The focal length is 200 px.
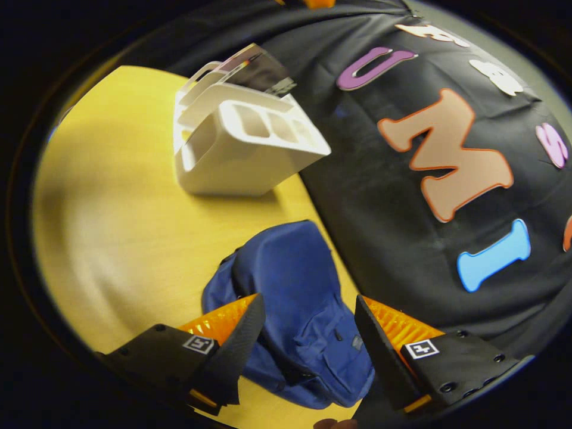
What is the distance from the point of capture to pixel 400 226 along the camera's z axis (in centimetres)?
44.6

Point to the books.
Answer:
(253,65)

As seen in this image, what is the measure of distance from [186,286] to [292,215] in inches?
13.11

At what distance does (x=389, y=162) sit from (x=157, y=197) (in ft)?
1.688

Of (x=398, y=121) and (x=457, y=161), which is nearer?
(x=457, y=161)

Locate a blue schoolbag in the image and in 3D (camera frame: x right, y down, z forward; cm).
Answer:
(294, 310), at (0.7, 15.2, 23.6)

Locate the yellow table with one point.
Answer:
[116,208]

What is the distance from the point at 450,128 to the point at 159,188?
2.070ft

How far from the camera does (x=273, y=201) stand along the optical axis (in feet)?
1.458

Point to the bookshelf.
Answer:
(235, 143)

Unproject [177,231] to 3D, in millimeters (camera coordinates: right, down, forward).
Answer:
(-142, 23, 218)

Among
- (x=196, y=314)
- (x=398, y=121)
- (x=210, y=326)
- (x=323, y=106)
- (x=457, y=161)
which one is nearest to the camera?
(x=210, y=326)

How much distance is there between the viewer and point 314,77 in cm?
53.6

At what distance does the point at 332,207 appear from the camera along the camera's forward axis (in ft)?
1.862

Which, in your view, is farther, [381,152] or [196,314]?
[381,152]

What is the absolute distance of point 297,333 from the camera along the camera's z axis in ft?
0.686

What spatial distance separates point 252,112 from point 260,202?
0.207 metres

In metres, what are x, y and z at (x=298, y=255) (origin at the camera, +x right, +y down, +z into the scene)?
(0.018, 0.073, 0.292)

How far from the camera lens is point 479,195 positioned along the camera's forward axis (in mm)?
297

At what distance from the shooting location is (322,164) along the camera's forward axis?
56.6cm

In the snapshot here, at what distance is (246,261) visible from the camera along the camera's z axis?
22.7cm
